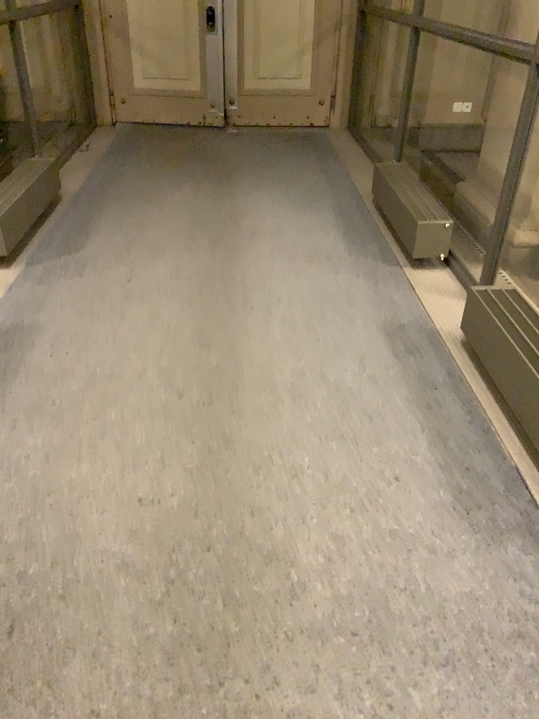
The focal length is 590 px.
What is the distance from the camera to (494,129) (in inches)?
145

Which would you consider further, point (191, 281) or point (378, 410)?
point (191, 281)

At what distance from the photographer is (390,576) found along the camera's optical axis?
1.65 m

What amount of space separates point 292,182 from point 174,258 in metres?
1.69

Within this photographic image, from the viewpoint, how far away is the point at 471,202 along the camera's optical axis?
3.78 m

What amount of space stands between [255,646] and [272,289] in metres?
1.97

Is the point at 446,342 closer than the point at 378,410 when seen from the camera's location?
No

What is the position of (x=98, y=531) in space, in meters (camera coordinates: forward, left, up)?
(1.76, 0.50, -0.53)

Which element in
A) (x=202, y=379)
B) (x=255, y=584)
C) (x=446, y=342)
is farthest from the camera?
(x=446, y=342)

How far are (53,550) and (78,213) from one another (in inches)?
111

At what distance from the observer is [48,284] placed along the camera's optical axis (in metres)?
3.13

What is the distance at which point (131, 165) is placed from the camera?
495cm

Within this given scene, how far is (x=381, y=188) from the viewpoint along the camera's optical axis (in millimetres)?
4055

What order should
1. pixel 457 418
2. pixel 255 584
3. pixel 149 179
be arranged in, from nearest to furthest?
pixel 255 584 → pixel 457 418 → pixel 149 179

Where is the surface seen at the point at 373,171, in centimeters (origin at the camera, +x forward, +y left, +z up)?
(472, -83, 143)

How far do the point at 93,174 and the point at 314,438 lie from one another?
3.46 meters

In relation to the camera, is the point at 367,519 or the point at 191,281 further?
the point at 191,281

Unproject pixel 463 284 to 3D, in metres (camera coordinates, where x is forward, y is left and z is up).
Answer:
(3.22, -1.06, 0.37)

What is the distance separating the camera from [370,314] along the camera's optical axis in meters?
2.92

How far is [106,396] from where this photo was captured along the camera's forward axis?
2.31m

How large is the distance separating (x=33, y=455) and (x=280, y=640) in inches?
41.8

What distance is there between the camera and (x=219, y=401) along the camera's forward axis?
2.30m

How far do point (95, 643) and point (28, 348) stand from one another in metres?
1.49
